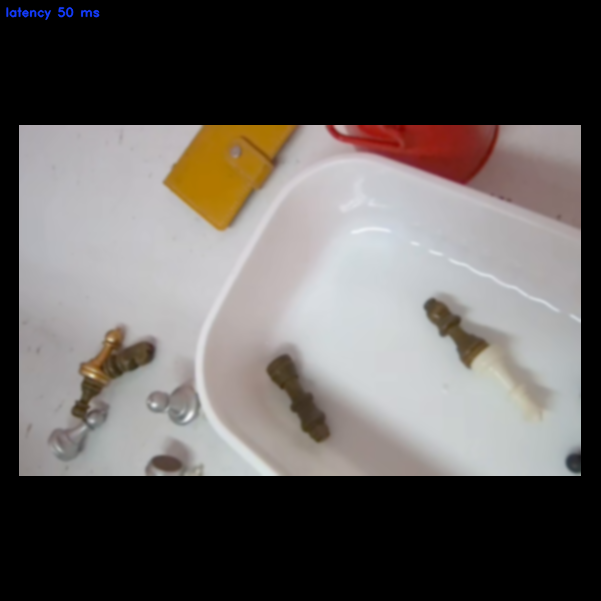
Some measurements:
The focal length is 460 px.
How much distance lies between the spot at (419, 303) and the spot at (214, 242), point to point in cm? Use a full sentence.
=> The actual distance between the spot at (419, 303) and the spot at (214, 242) is close to 17.2 cm.
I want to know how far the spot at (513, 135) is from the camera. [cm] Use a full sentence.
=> The depth of the spot at (513, 135) is 29.6 cm.
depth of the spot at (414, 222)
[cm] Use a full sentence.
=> The spot at (414, 222) is at a depth of 28.6 cm.
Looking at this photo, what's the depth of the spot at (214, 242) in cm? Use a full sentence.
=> The depth of the spot at (214, 242) is 37.3 cm.
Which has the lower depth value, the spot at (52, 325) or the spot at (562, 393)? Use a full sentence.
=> Measured from the camera, the closer of the spot at (52, 325) and the spot at (562, 393) is the spot at (562, 393).
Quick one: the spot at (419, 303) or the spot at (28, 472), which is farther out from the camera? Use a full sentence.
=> Of the spot at (28, 472) and the spot at (419, 303), the more distant from the viewpoint is the spot at (28, 472).
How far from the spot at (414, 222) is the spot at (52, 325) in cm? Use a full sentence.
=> The segment joining the spot at (52, 325) and the spot at (414, 222) has a length of 33.0 cm.
